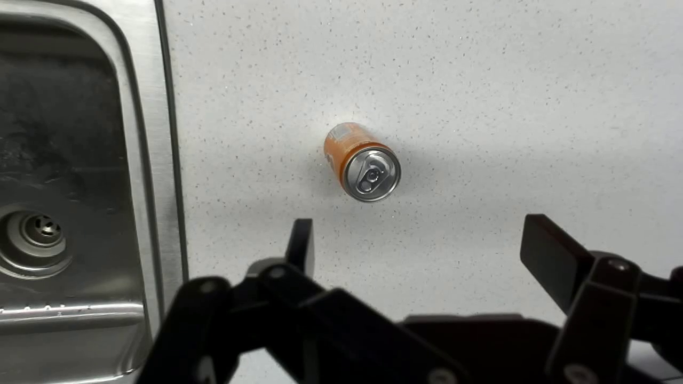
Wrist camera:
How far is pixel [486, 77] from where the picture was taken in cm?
44 centimeters
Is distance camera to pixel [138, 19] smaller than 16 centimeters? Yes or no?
No
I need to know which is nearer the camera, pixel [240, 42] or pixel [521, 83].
Pixel [240, 42]
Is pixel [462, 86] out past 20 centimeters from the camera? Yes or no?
Yes
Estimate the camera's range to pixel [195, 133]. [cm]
40 centimeters
